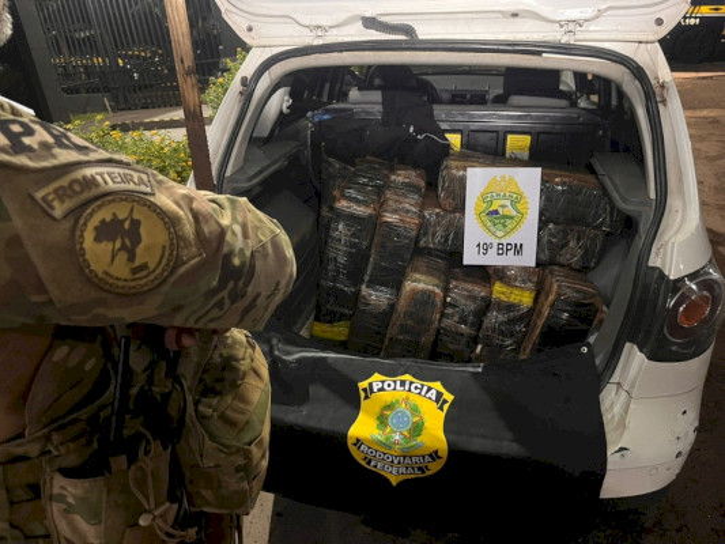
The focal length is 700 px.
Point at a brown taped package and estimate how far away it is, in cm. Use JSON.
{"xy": [418, 309], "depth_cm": 201.0}
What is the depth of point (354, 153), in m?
2.26
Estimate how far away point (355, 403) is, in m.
1.62
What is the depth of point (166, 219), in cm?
104.9
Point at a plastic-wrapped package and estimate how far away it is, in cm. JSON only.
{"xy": [554, 192], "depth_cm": 198.2}
